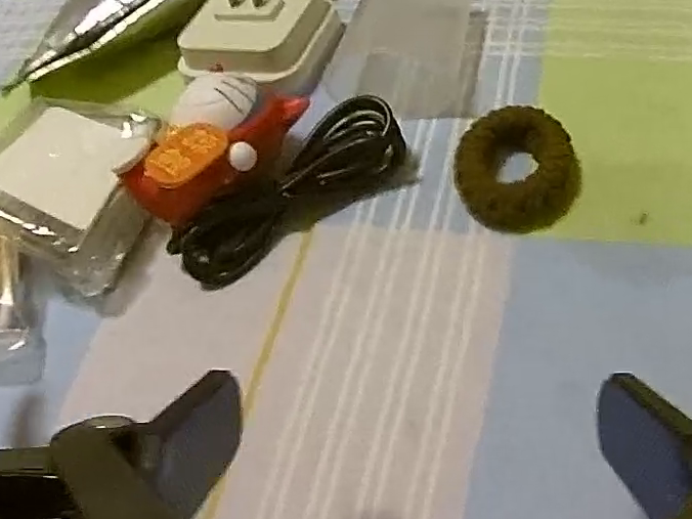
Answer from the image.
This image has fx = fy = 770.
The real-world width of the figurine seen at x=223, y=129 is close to 0.060 m.
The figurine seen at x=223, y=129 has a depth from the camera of 0.270 m.
